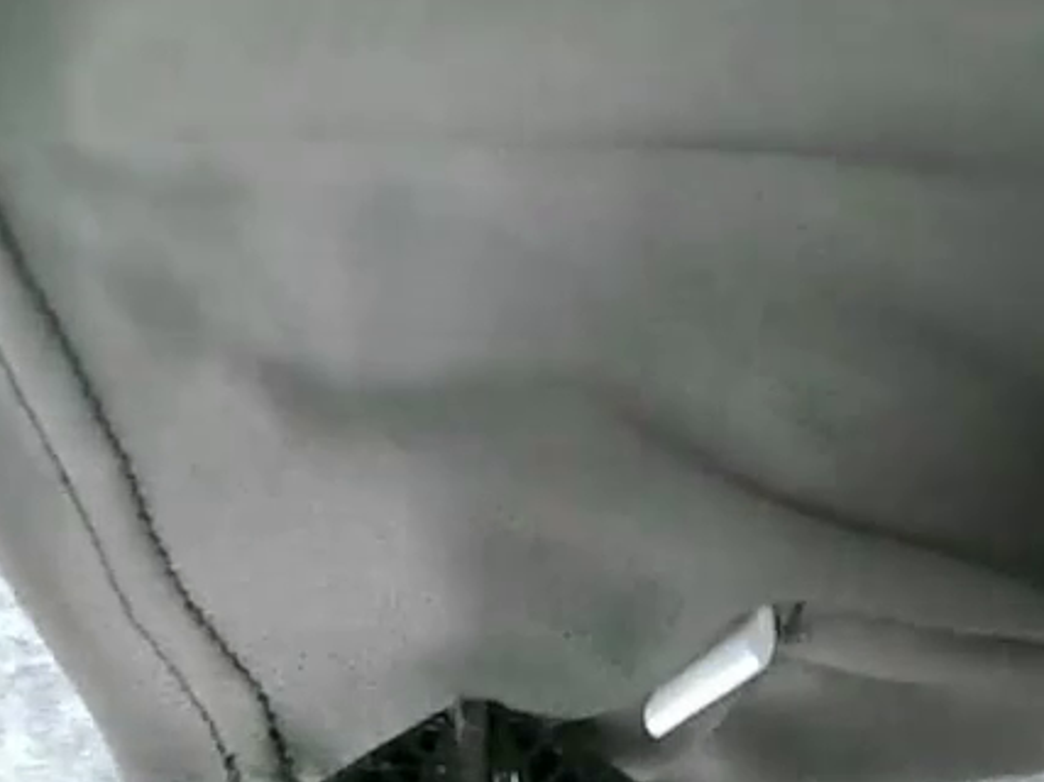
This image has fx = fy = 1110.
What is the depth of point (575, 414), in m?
0.138
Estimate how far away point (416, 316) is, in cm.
13.3
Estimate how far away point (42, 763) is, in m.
0.165
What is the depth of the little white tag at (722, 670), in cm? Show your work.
Actual size ≈ 2.2 cm
Opposite edges: (645, 732), (781, 624)
Apparent size = √((781 − 645)² + (732 − 624)²) = 174 px
Distance = focal length × actual size / apparent size = 1110 × 2.2 / 174 = 14.0 cm
